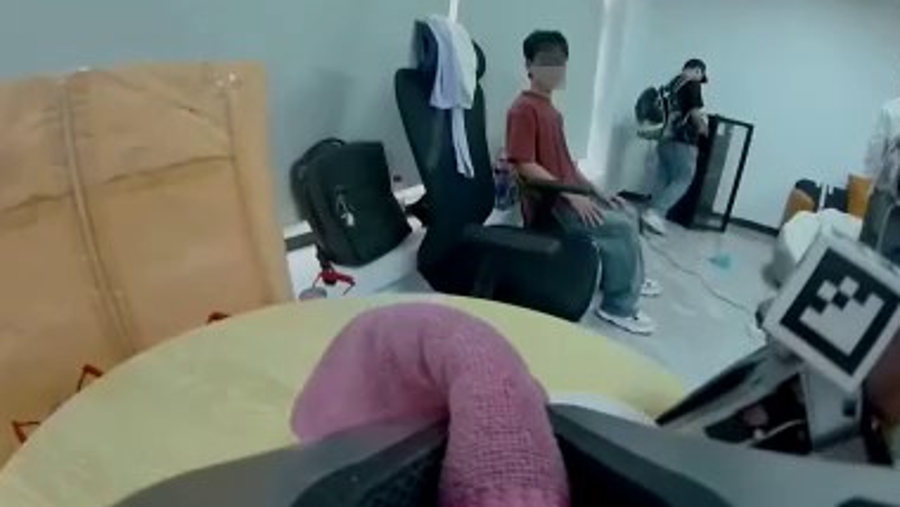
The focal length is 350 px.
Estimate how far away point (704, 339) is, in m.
1.518
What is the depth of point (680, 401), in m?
0.255
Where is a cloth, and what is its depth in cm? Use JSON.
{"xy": [453, 91], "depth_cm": 102.4}
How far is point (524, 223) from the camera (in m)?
1.568
